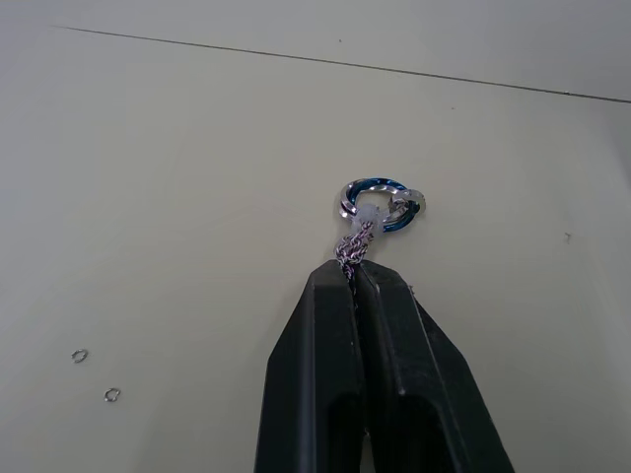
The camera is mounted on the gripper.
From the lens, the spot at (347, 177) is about 14 cm away.
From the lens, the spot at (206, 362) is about 10 cm away.
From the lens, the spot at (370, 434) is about 7 cm away.
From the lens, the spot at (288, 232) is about 12 cm away.
